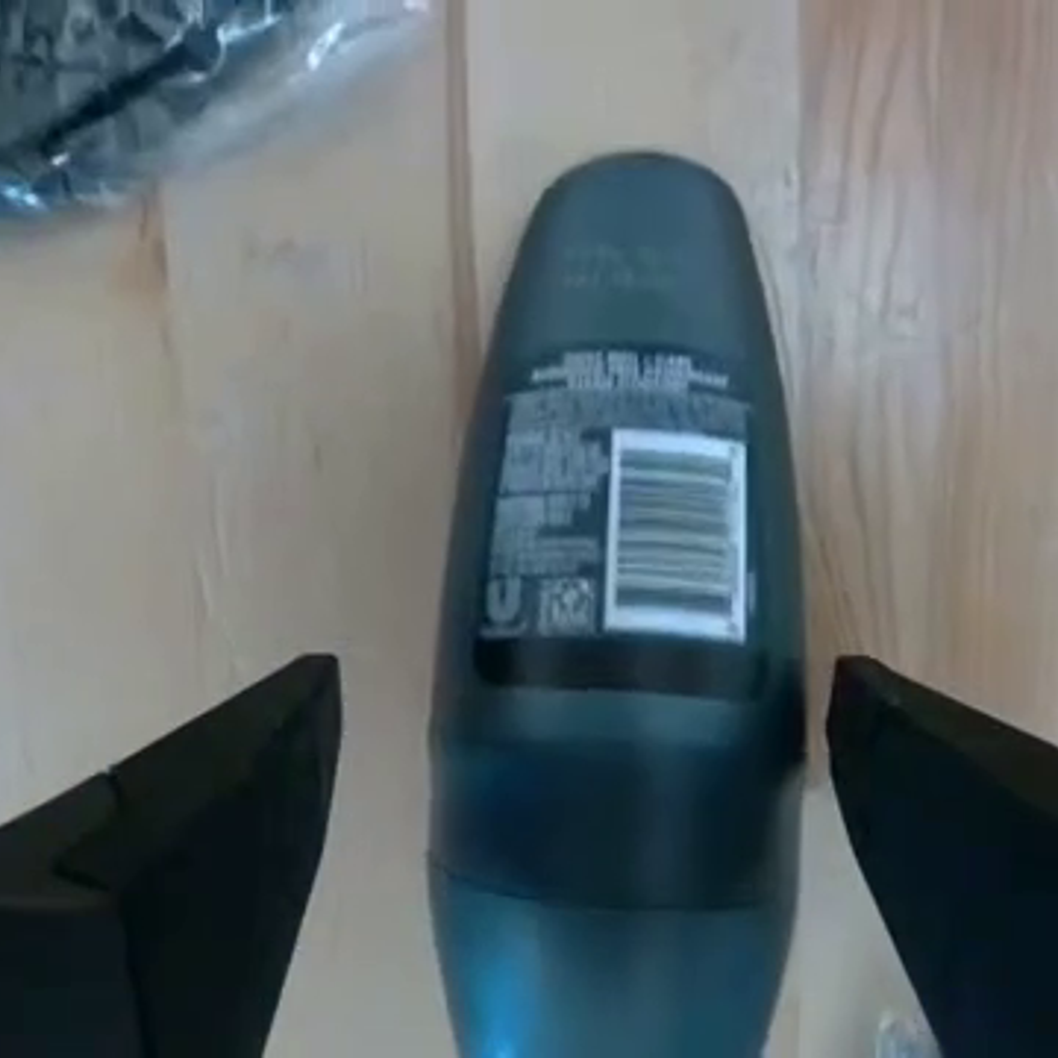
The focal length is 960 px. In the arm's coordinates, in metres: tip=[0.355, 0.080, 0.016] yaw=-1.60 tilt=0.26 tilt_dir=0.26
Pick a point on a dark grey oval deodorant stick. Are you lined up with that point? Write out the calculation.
Dark grey oval deodorant stick: pixel (621, 715)
Where the gripper would land: (585, 692)
Offset right in the picture ~ 0.003 m
Offset up in the picture ~ 0.000 m
Picture right, in the arm's axes = (cos(yaw), sin(yaw)) = (cos(-1.60), sin(-1.60)) = (-0.029, -1.000)
Picture up, in the arm's axes = (-sin(yaw), cos(yaw)) = (1.000, -0.029)
Move = offset right * picture right + offset up * picture up = 0.003 * (-0.029, -1.000) + 0.000 * (1.000, -0.029) = (0.000, -0.003) m
New position = tip + move = (0.355, 0.080) + (0.000, -0.003) = (0.355, 0.077) m
Distance to move = sqrt(0.000**2 + (-0.003)**2) = 0.003 m
Lined up (within 0.02 m)? 0.003 < 0.02, so yes
